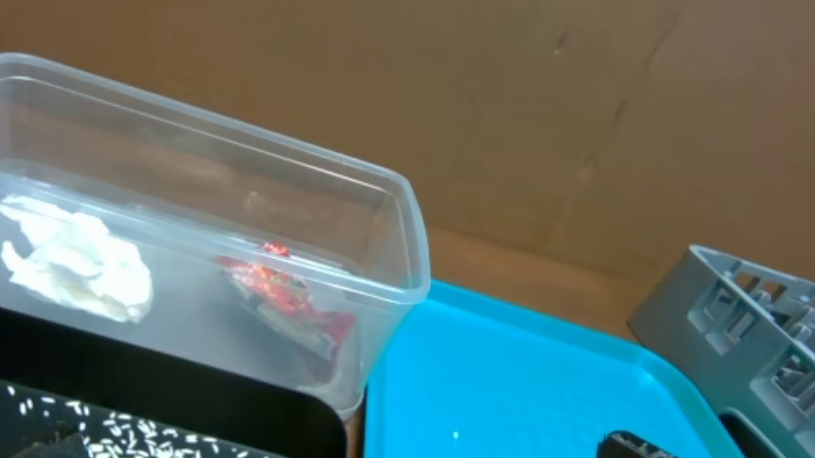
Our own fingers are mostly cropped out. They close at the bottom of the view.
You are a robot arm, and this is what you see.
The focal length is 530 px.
How far across, left or right, is the white tissue at (x=85, y=272) from the jaws?
=> Left: 13.4cm.
How far forward of the tool tip is the white tissue at (x=85, y=272), along the tool axis?
=> About 17.4cm.
